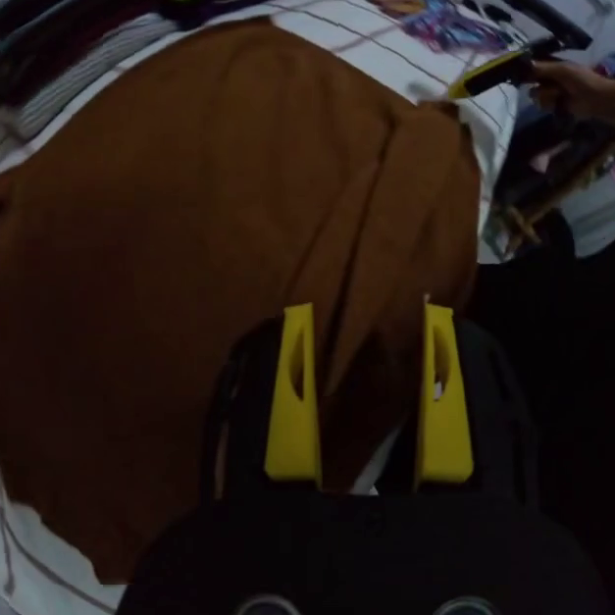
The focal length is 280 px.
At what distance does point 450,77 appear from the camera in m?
0.36

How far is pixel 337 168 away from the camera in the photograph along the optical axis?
245 millimetres

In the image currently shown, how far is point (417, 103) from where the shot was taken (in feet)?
1.04

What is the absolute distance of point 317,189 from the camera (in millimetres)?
233

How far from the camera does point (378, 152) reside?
10.15 inches
